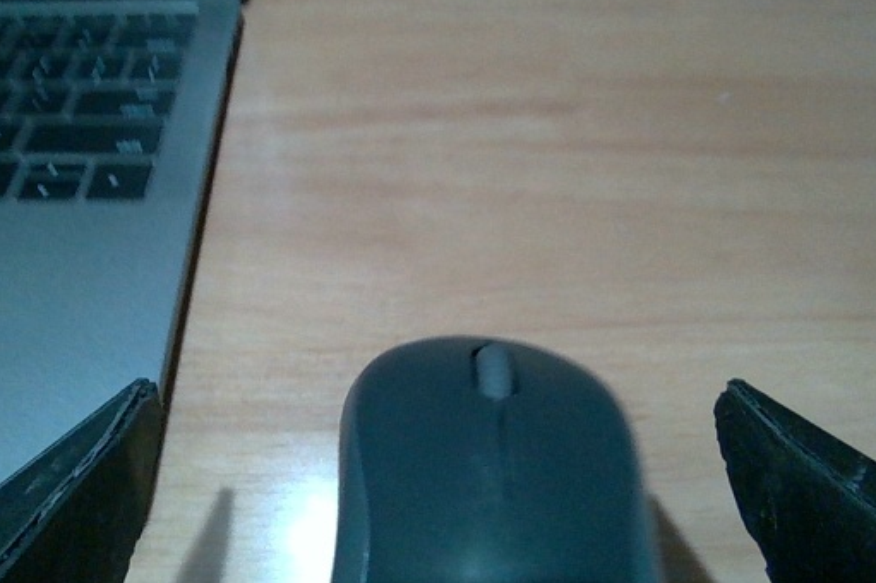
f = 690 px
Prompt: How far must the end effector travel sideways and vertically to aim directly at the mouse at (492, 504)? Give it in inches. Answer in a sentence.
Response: Before approaching the mouse at (492, 504), the arm must first move 0.4 inches to the right and 0.6 inches down.

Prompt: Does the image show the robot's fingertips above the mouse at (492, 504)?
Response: Yes.

